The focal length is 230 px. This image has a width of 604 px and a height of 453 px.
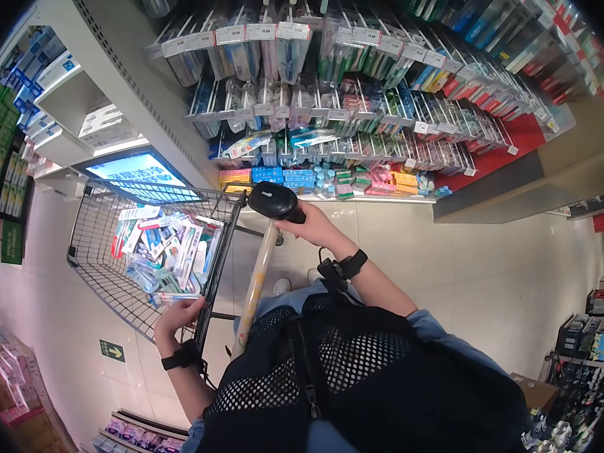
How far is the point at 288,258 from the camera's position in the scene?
137.6cm

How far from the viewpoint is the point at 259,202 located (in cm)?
42.2

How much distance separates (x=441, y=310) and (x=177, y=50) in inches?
84.92

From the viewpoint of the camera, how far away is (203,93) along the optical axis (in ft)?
2.23

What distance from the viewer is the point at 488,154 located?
0.90 m

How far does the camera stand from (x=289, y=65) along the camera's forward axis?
519 mm

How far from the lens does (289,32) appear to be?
0.34 metres

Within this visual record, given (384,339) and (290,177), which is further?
(290,177)

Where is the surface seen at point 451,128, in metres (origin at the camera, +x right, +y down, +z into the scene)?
(0.541, -0.361, 0.655)

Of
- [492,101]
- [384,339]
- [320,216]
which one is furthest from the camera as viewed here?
[492,101]

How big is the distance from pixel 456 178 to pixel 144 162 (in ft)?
5.54

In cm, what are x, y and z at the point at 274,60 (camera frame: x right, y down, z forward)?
(-7.8, -47.1, 52.9)

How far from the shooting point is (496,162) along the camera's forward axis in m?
0.84

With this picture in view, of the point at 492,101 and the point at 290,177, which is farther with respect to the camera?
the point at 290,177

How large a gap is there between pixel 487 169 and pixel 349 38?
109.2 cm

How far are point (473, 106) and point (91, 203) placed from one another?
169.5 centimetres

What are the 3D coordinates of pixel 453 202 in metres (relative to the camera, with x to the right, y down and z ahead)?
(1.063, -0.173, 1.368)

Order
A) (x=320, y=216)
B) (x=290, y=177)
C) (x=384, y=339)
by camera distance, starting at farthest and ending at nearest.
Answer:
(x=290, y=177) → (x=320, y=216) → (x=384, y=339)

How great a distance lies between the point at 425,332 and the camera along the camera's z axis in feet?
1.00

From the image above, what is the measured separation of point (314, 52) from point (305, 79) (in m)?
0.11

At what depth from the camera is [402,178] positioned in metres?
1.29

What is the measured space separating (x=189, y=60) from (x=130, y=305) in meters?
0.80
